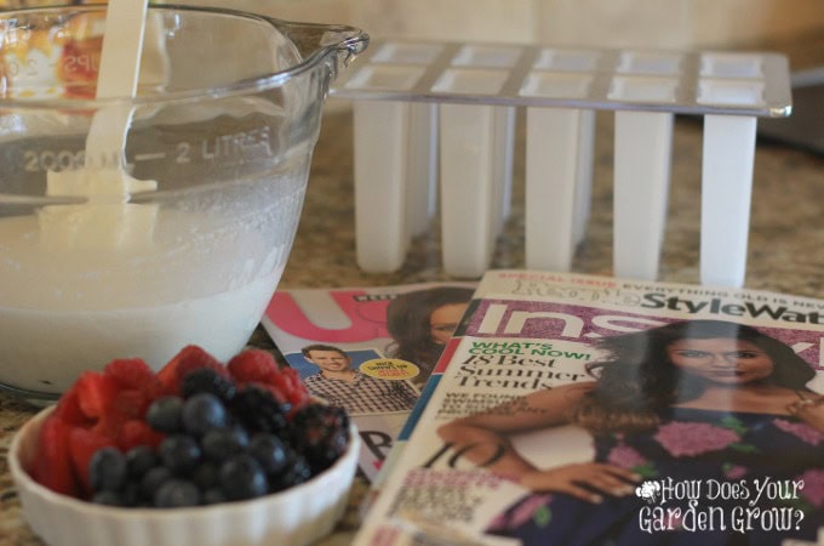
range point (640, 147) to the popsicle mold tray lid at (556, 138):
0.040 metres.
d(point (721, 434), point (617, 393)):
0.048 metres.
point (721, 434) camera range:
0.650 metres.
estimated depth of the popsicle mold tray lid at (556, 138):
0.813 metres.
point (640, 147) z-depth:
0.806 metres.
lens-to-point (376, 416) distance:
0.685 metres.
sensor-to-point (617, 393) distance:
0.680 metres.
